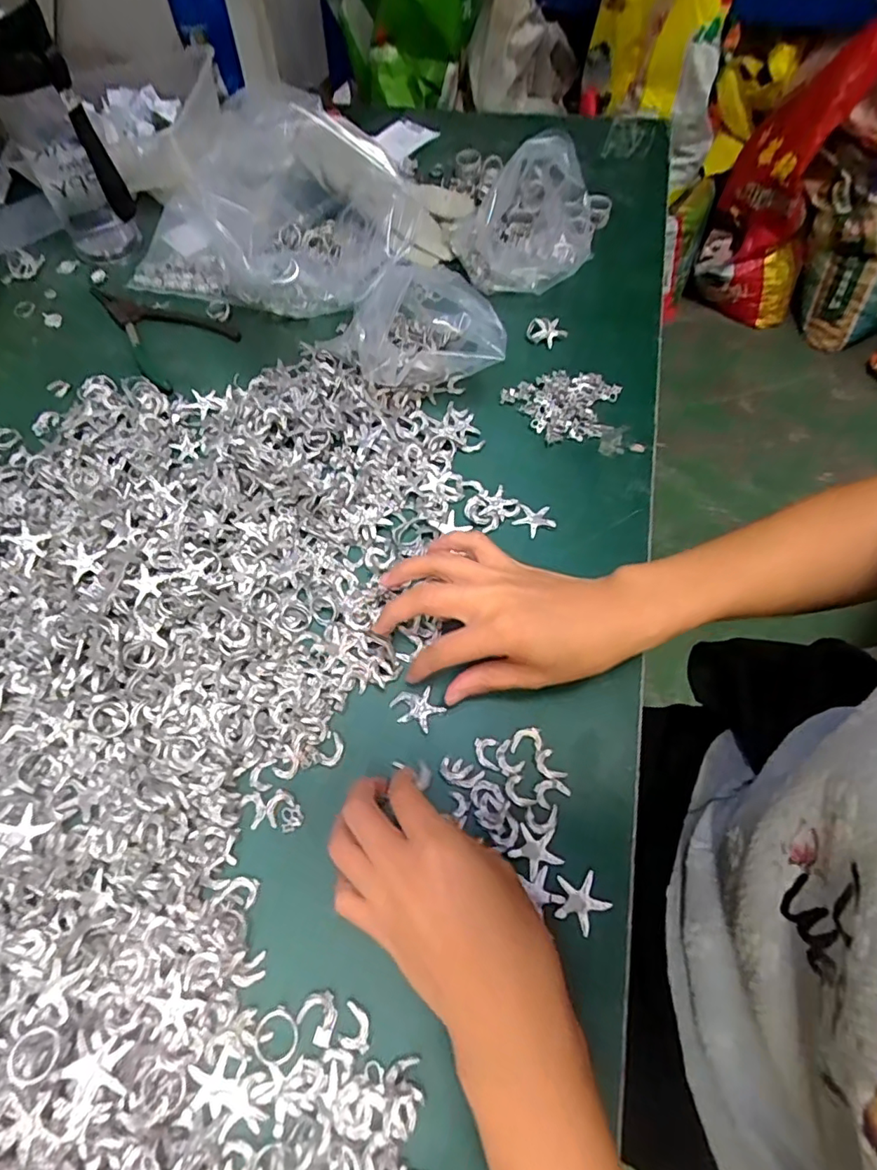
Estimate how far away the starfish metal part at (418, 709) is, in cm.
34.1
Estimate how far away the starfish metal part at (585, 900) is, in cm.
29.1
